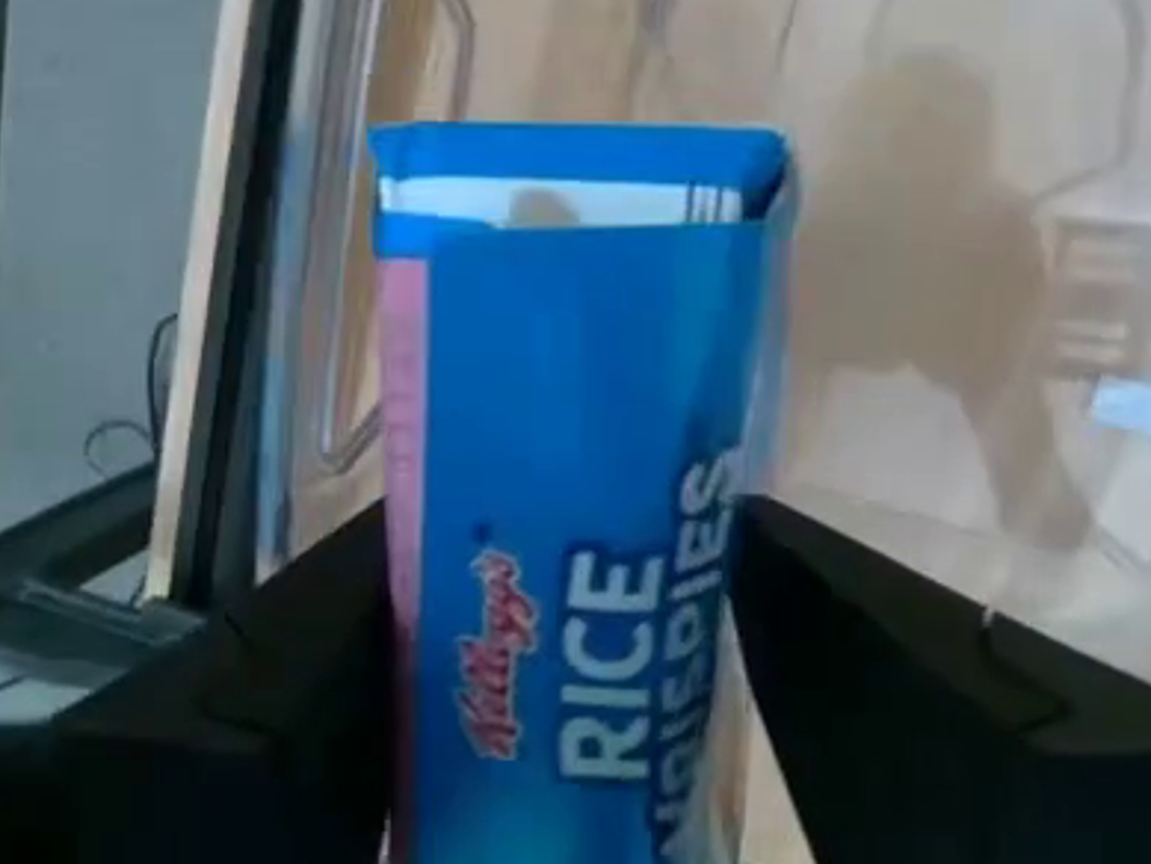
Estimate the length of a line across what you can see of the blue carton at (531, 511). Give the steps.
True span: about 2.7 cm
Opposite edges: (386, 511), (735, 511)
Apparent span = 735 - 386 = 349 px
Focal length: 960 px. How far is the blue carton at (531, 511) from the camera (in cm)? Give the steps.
Distance = focal length * true span / apparent span = 960 * 2.7 / 349 = 7.4 cm
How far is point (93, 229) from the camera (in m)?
1.31
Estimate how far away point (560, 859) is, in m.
0.08
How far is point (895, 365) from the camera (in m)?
0.20
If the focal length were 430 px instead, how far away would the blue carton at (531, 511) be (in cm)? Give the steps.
Distance = focal length * true span / apparent span = 430 * 2.7 / 349 = 3.3 cm
